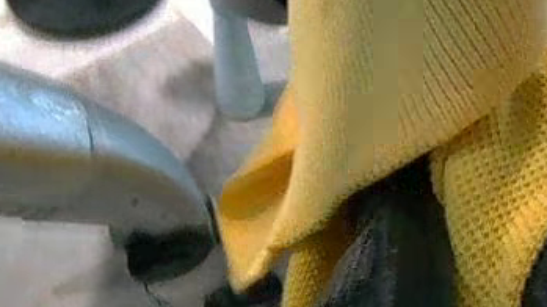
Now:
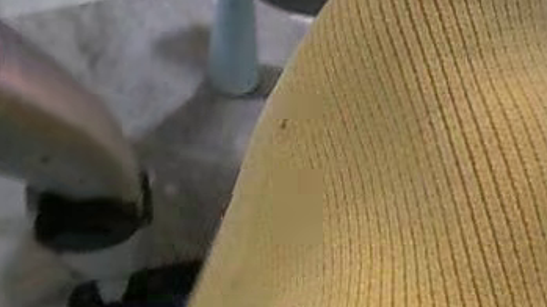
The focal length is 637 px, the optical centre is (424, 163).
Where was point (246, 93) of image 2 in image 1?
[256, 113]
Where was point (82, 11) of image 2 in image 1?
[87, 73]
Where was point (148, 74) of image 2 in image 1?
[164, 116]
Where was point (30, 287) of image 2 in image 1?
out of view
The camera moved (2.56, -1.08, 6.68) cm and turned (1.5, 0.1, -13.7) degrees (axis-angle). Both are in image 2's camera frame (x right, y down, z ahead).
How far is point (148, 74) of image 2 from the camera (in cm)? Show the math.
Match in image 1: (164, 116)
Lens distortion: small
Without the rotation = (164, 116) rotated by (-1.5, -0.1, 13.7) degrees = (180, 72)
Shift in x = 180 - 148 = 32 px
Pixels from centre = 180 - 424 = -244 px
Depth = (focal length × move right - pixels from centre × move ahead) / shift = (637 × 2.56 - (-244) × 6.68) / 32 = (1630.72 - (-1629.92)) / 32 = 3260.64 / 32 = 101.9 cm
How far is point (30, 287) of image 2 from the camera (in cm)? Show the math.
Match in image 1: out of view, so can't triangulate
Depth by eye ≈ 82.8 cm
